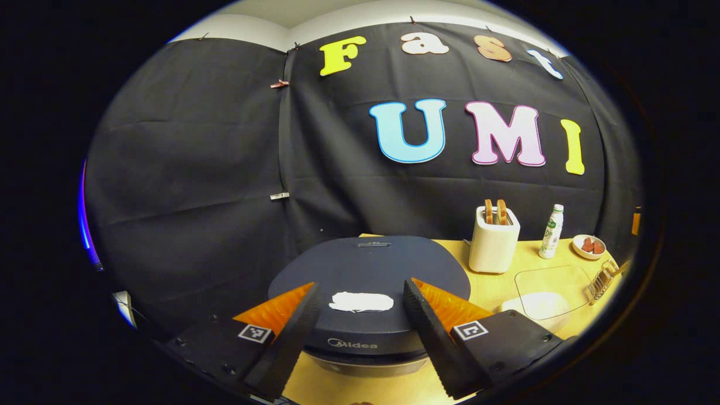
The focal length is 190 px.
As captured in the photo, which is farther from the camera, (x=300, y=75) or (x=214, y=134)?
(x=300, y=75)

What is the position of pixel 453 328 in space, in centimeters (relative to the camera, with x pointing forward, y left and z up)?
(6.2, -4.5, -6.9)

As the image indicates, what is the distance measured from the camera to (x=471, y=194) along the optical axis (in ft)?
2.208

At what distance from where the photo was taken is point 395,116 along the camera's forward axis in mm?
712

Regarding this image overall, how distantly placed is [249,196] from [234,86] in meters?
0.645

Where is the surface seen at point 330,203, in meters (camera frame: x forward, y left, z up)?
(0.921, 0.147, -0.007)

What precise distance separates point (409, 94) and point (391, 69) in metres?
0.188

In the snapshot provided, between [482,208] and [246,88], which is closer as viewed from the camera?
[482,208]

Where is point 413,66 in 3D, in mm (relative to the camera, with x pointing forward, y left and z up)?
(612, -244, 711)

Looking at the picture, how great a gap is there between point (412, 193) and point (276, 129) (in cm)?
80.0

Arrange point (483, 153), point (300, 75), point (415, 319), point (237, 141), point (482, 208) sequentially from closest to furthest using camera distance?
point (415, 319), point (482, 208), point (483, 153), point (237, 141), point (300, 75)

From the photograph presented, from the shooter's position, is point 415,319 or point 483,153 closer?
point 415,319

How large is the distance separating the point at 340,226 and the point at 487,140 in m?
0.826

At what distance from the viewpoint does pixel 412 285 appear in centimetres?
13.1

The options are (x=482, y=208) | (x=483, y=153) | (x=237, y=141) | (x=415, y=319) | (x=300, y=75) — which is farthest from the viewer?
(x=300, y=75)

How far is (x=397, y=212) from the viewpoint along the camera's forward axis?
0.812 metres

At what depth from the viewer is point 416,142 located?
2.352 feet

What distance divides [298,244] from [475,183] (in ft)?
3.192

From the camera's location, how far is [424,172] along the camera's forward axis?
2.386ft

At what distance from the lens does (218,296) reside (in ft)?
1.802

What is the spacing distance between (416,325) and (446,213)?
0.720 meters

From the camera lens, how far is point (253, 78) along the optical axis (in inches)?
26.17

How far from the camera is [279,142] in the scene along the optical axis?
2.960 ft
